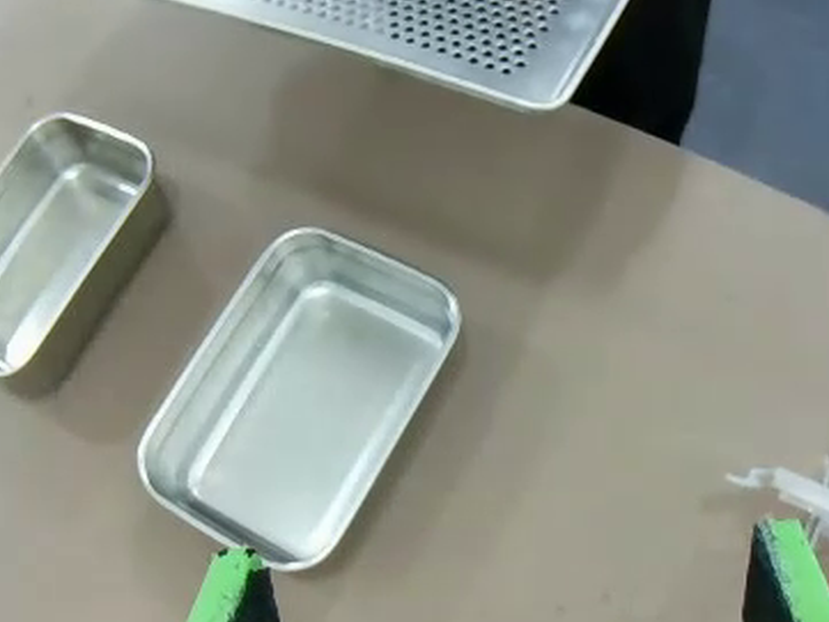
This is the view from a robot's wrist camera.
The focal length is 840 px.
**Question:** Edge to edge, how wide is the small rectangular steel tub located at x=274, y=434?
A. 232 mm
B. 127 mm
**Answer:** B

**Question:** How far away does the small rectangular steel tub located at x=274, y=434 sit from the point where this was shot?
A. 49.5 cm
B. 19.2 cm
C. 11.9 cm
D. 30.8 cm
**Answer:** A

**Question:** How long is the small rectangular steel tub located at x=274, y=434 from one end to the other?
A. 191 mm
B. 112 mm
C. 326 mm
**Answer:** A

